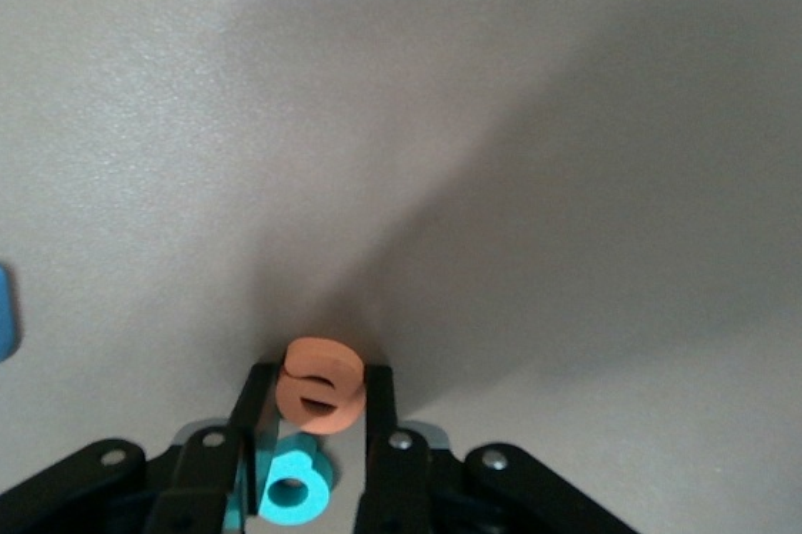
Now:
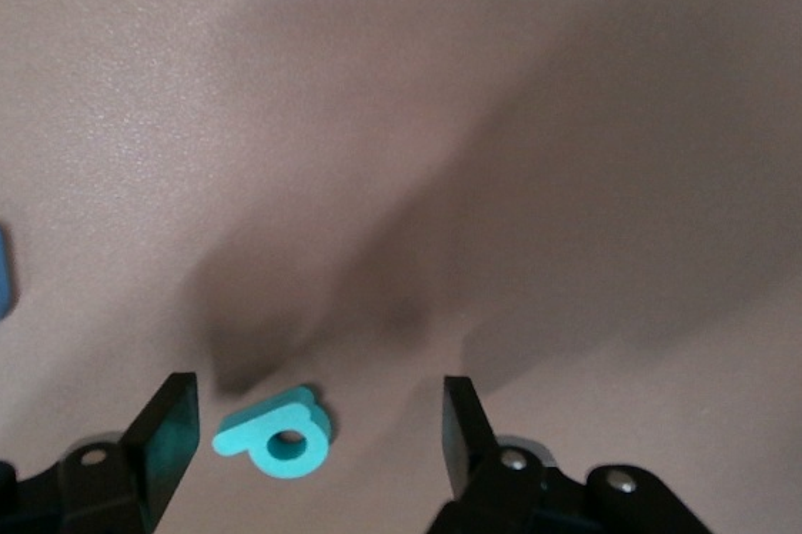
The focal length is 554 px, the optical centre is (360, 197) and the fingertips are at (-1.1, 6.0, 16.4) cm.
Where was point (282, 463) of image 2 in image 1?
[283, 510]
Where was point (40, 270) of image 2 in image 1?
[44, 310]
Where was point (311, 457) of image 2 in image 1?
[312, 504]
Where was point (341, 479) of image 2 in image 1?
[342, 525]
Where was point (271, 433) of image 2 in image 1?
[273, 480]
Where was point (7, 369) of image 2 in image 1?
[10, 407]
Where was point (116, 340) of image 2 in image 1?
[118, 380]
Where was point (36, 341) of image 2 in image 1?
[39, 381]
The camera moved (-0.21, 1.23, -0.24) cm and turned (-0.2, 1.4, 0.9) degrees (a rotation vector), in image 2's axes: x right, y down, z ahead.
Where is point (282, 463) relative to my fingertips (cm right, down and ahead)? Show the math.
In image 1: (283, 510)
Lens distortion: small
Corrected for the turn = (283, 510) rotated by (0.2, -1.4, -0.9) degrees = (274, 510)
Parallax in y = 510 − 463 = 47 px
Pixels from centre = 510 − 197 = 313 px
Depth = (focal length × move down − pixels from centre × move ahead) / parallax = (554 × 1.23 − 313 × (-0.24)) / 47 = (681.42 − (-75.12)) / 47 = 756.54 / 47 = 16.1 cm
Right of the camera = (x − centre x) × depth / focal length = (282 − 360) × 16.1 / 554 = -2.3 cm
Down from the camera = (y − centre y) × depth / focal length = (463 − 197) × 16.1 / 554 = 7.7 cm
From the fingertips = (right, down, depth) − fingertips = (-2.3, 7.7, 16.1) − (-1.1, 6.0, 16.4) = (-1.2, 1.7, -0.3) cm
If I closed now, would that point be between the fingertips? maybe
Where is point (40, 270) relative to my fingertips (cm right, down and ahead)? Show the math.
In image 1: (44, 310)
Lens distortion: small
Corrected for the turn = (44, 310) rotated by (0.2, -1.4, -0.9) degrees = (28, 315)
Parallax in y = 315 − 270 = 45 px
Pixels from centre = 315 − 197 = 118 px
Depth = (focal length × move down − pixels from centre × move ahead) / parallax = (554 × 1.23 − 118 × (-0.24)) / 45 = (681.42 − (-28.32)) / 45 = 709.74 / 45 = 15.8 cm
Right of the camera = (x − centre x) × depth / focal length = (40 − 360) × 15.8 / 554 = -9.1 cm
Down from the camera = (y − centre y) × depth / focal length = (270 − 197) × 15.8 / 554 = 2.1 cm
From the fingertips = (right, down, depth) − fingertips = (-9.1, 2.1, 15.8) − (-1.1, 6.0, 16.4) = (-8.0, -3.9, -0.6) cm
If I closed now, would that point be between the fingertips? no
